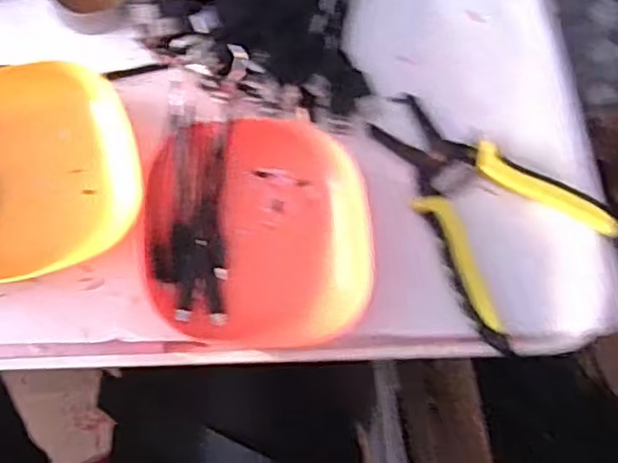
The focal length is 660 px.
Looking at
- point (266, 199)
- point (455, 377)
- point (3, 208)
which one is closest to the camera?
point (3, 208)

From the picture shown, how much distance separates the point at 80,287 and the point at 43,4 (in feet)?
0.69

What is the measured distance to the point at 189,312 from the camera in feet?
1.33

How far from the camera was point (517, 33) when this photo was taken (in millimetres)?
503

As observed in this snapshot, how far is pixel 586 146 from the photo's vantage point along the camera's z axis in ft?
1.63

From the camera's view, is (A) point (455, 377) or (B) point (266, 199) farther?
(A) point (455, 377)

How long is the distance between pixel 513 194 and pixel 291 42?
6.91 inches

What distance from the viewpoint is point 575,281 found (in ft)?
1.56

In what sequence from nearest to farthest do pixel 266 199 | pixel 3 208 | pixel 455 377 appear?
pixel 3 208, pixel 266 199, pixel 455 377

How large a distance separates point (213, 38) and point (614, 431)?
1.862 ft

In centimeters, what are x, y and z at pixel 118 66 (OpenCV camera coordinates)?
(-13.4, -11.7, 43.9)

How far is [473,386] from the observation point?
0.62 meters

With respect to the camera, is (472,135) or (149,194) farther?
(472,135)

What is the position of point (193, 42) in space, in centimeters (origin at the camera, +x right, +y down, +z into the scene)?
(-7.7, -12.7, 42.7)

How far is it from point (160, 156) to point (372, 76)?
0.544 feet

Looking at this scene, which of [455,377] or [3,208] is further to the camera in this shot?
[455,377]

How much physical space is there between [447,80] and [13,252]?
321mm

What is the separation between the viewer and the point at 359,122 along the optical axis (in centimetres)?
46.3

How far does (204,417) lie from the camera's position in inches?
18.72

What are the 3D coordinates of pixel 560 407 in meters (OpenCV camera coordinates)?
(0.226, 0.162, 0.733)

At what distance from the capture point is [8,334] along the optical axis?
0.39 metres

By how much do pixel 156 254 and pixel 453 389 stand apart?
336 millimetres

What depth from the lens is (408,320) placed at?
449mm
